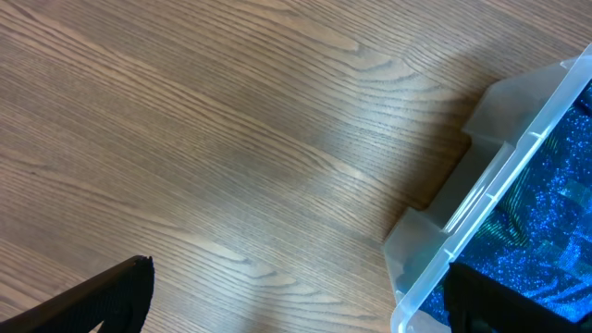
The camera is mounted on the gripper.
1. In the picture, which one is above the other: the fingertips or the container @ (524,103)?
the container @ (524,103)
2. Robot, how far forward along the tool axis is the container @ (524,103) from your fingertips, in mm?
170
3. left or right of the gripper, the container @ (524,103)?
right
